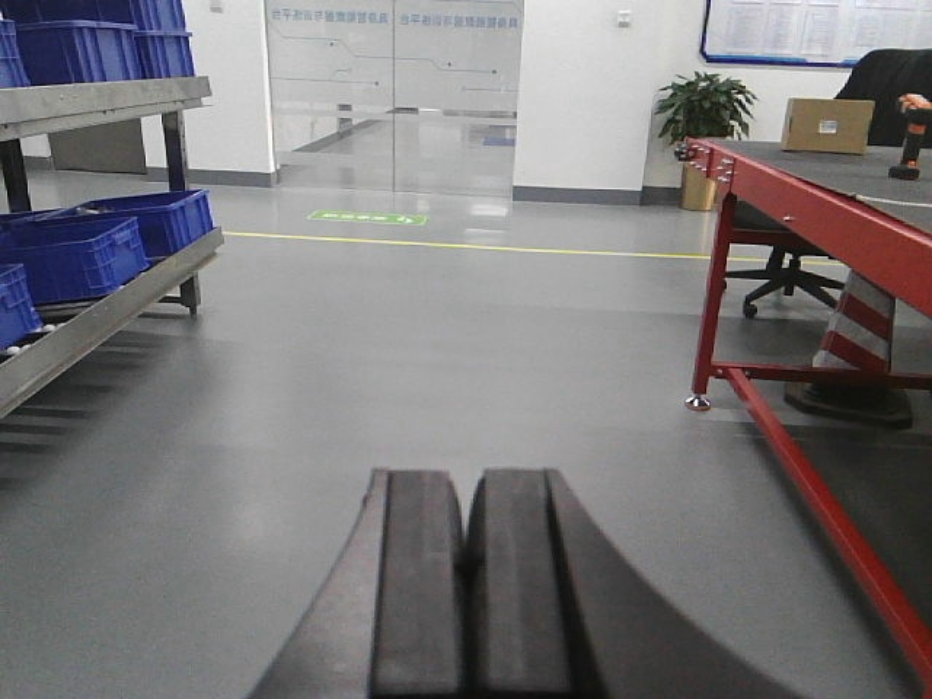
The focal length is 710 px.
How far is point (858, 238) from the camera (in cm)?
130.6
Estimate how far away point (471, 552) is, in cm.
15.0
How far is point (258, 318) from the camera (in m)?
2.837
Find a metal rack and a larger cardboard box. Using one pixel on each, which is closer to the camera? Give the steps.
Metal rack: pixel (53, 108), depth ≈ 162.9 cm
Larger cardboard box: pixel (820, 124), depth ≈ 218.0 cm
Compare the depths: 162.9 < 218.0
Closer to the camera: metal rack
